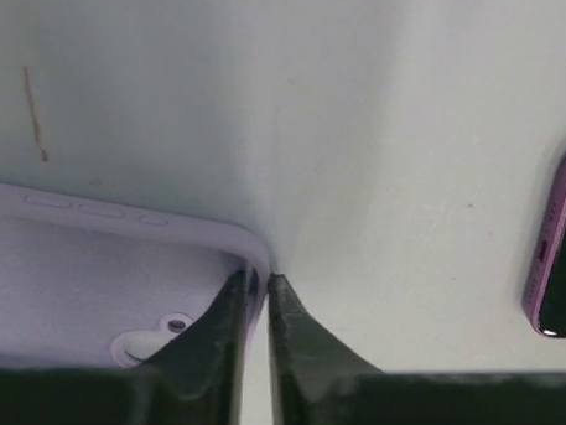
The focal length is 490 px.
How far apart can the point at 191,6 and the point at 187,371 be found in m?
0.08

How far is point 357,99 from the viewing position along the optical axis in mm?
123

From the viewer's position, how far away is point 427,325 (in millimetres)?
168

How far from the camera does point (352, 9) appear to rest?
11.1 cm

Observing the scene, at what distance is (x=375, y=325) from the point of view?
0.17 m

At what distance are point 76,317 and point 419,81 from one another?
5.03 inches

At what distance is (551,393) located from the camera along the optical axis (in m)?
0.03

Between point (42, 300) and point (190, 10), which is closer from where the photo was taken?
point (190, 10)

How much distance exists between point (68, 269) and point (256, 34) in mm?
90

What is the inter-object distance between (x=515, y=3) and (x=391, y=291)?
8.8cm

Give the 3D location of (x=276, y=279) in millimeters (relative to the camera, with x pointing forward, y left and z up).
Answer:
(137, 2, -19)

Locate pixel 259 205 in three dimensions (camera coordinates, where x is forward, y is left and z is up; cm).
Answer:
(13.9, 0.7, 0.2)

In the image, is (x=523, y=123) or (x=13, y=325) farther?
(x=13, y=325)

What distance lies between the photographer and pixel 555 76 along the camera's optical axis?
121mm

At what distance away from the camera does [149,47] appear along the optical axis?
0.372 ft

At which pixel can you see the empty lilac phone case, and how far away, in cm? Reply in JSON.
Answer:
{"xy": [22, 286], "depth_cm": 14.9}

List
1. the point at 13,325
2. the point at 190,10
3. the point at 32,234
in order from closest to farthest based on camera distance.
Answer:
1. the point at 190,10
2. the point at 32,234
3. the point at 13,325

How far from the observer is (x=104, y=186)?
133 millimetres
